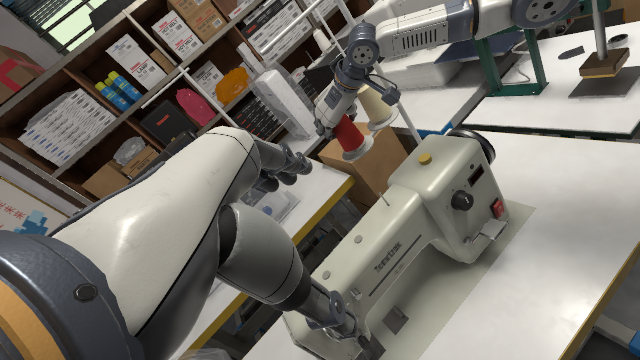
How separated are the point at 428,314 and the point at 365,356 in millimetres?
168

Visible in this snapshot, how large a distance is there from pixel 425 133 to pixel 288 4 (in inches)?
70.46

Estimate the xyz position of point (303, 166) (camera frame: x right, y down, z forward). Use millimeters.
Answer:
(-12, -10, 202)

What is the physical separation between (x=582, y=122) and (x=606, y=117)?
41 mm

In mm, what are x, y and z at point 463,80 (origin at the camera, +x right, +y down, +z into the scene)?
(602, -417, 1137)

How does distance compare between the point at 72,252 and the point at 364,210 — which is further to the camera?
the point at 364,210

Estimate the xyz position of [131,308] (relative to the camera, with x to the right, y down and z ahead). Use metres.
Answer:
(-0.042, 0.029, 0.061)

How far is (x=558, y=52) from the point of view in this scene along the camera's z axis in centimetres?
88.9

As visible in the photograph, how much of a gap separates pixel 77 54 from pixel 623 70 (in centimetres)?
254.8

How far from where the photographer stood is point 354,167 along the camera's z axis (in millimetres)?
1100

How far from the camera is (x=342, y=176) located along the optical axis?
1.201 m

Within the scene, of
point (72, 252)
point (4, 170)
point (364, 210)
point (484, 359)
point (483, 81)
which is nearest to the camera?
point (72, 252)

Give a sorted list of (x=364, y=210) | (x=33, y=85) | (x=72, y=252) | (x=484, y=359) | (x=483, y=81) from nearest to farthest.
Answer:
(x=72, y=252) < (x=484, y=359) < (x=483, y=81) < (x=364, y=210) < (x=33, y=85)

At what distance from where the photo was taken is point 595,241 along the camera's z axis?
1.644ft

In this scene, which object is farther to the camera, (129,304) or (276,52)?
(276,52)

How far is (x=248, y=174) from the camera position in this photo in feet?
0.391

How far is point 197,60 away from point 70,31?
242.2cm

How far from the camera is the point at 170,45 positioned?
6.282 ft

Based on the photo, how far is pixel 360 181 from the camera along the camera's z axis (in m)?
1.187

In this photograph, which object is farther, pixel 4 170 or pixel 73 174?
pixel 73 174

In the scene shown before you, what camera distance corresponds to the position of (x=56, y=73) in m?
1.742

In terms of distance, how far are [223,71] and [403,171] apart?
7.602ft

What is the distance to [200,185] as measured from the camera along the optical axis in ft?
0.300
